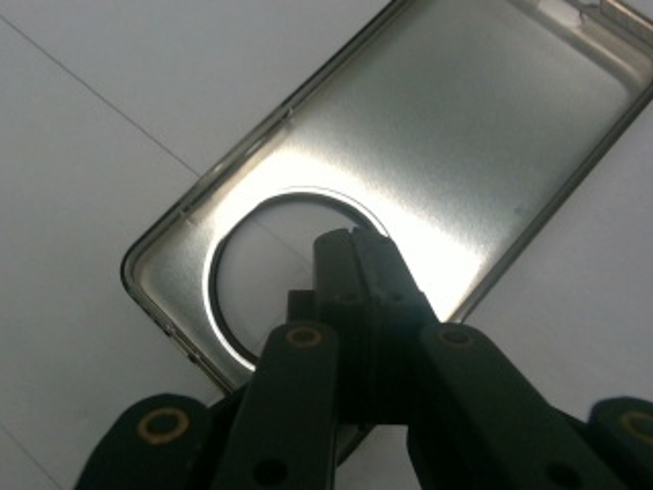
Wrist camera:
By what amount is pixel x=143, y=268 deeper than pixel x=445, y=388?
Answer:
73 millimetres.
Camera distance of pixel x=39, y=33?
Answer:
151 millimetres.
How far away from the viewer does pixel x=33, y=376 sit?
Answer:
128 millimetres.
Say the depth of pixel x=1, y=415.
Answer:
126 millimetres.
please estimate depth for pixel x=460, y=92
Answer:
145 millimetres.
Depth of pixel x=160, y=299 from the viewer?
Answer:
132 millimetres.
